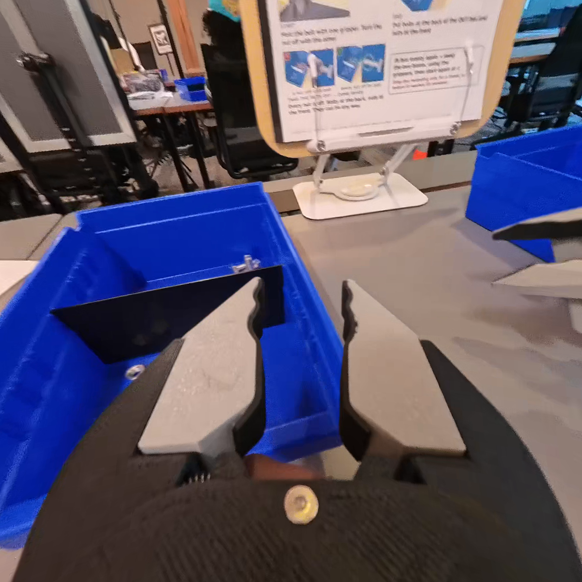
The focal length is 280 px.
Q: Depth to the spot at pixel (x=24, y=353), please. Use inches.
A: approximately 8.2 in
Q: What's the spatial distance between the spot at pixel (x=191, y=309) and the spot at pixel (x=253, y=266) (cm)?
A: approximately 10.5 cm
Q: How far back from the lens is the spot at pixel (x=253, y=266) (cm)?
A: approximately 35.1 cm
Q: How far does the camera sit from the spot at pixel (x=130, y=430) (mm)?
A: approximately 66 mm
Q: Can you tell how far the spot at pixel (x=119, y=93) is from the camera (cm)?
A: approximately 65.8 cm
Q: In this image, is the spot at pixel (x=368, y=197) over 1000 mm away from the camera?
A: no
